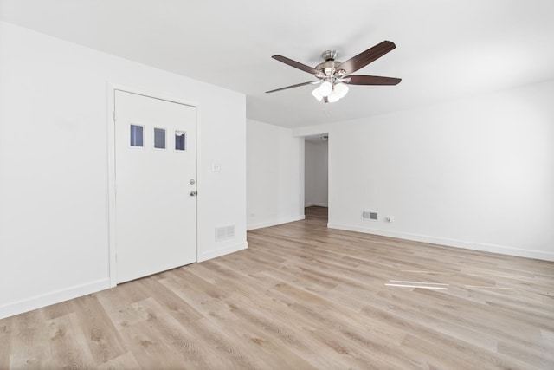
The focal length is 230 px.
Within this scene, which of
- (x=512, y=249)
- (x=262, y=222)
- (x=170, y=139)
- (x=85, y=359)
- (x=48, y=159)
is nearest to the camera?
(x=85, y=359)

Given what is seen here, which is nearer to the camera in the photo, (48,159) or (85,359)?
(85,359)

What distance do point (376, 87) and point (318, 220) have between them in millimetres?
3868

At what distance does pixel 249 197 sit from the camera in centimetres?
522

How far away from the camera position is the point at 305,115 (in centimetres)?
487

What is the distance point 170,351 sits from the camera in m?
1.56

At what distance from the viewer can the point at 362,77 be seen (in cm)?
232

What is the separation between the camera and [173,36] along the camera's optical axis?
216 cm

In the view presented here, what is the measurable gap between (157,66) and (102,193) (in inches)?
62.6

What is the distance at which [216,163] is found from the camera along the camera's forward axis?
340 centimetres

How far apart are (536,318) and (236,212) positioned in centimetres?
338

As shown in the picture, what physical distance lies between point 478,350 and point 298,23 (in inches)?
110

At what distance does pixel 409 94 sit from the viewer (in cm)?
356

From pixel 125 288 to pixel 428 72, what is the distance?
4.30 meters

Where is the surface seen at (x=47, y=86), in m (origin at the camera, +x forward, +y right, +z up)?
(2.12, -2.12, 0.91)

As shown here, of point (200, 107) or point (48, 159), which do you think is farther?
point (200, 107)

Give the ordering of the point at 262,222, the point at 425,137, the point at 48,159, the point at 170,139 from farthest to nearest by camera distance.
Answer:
the point at 262,222 → the point at 425,137 → the point at 170,139 → the point at 48,159

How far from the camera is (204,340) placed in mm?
1664

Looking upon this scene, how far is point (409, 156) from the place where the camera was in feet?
14.4

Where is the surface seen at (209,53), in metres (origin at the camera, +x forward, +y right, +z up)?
(2.44, -0.72, 1.40)

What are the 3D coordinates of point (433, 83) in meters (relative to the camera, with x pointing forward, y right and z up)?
(3.18, 2.17, 1.40)

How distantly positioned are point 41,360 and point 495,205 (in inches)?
214

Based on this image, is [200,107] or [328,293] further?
[200,107]
